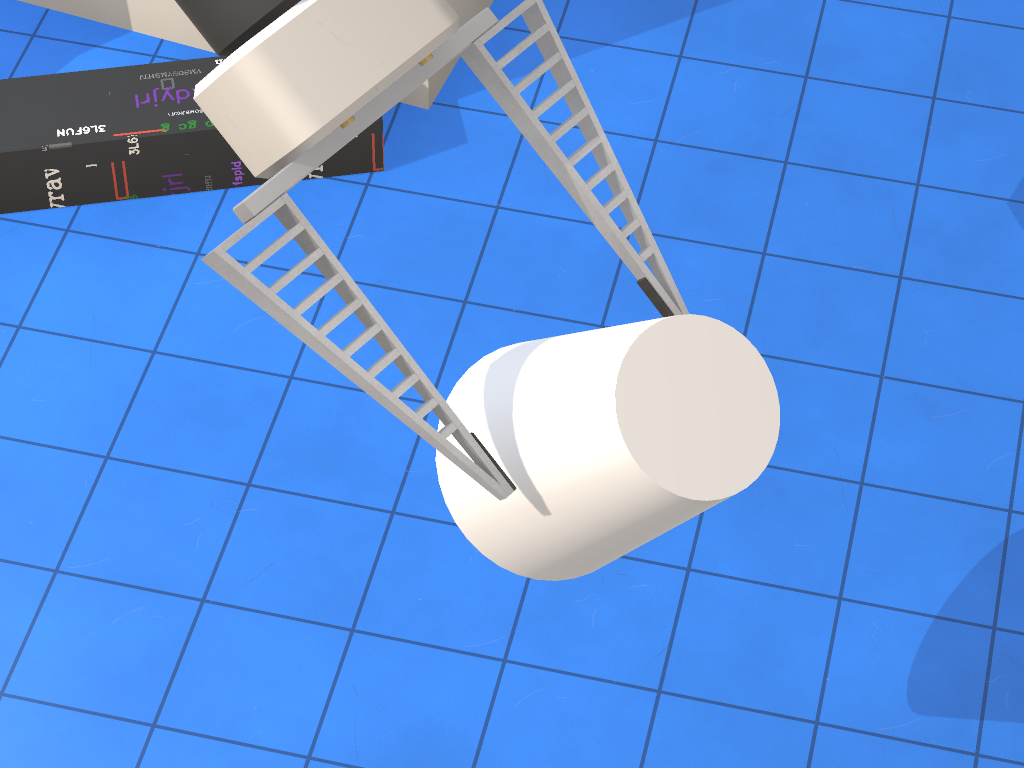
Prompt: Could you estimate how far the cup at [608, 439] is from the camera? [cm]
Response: It's about 75.4 centimetres away.

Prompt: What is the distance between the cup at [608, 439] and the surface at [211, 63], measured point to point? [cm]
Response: About 45.2 centimetres.

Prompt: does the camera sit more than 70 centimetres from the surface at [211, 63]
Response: Yes.

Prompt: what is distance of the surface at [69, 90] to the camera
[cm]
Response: Depth: 113.3 centimetres.

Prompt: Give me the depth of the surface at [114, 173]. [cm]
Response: The surface at [114, 173] sits about 112.7 centimetres away.

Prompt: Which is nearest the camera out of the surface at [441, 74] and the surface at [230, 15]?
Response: The surface at [230, 15] is closer.

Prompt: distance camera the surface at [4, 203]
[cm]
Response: I'd estimate 112.9 centimetres.

